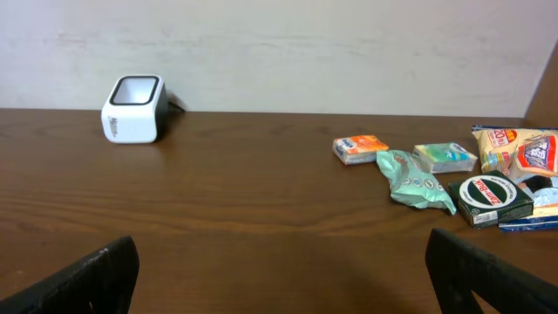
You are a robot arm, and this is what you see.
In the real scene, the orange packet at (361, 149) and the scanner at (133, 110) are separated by 36.5cm, point to point.
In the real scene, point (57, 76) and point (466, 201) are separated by 75.3cm, point to point.
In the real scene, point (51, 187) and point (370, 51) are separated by 57.7cm, point to point.
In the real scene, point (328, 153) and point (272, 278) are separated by 25.3cm, point to point.
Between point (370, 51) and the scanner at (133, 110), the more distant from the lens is point (370, 51).
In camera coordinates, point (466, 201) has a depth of 34.2cm.
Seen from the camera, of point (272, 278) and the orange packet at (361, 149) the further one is the orange packet at (361, 149).
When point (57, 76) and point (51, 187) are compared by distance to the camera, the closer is point (51, 187).
